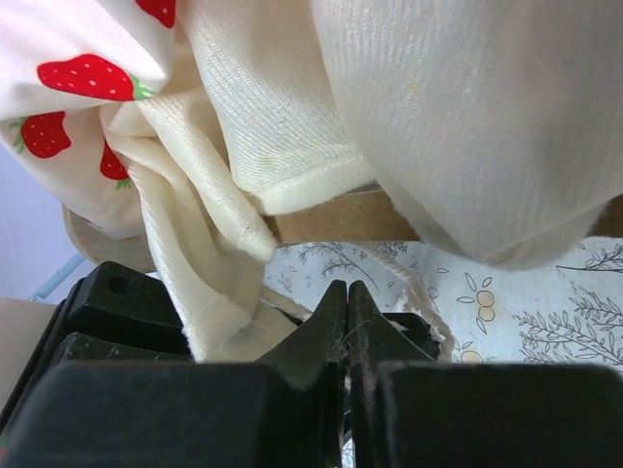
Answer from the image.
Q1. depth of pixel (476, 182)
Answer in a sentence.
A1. Its depth is about 5.8 cm.

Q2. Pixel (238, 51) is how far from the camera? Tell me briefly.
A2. Estimated at 8.2 cm.

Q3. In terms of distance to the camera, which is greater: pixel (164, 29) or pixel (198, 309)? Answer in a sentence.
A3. It would be pixel (198, 309).

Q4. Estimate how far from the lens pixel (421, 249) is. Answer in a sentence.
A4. I'd say 23.4 cm.

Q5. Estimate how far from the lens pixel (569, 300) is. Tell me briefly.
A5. 17.8 cm from the camera.

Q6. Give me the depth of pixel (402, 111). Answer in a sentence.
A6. It's about 6.1 cm away.

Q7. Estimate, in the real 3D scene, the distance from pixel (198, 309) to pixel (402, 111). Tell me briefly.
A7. Around 9.6 cm.

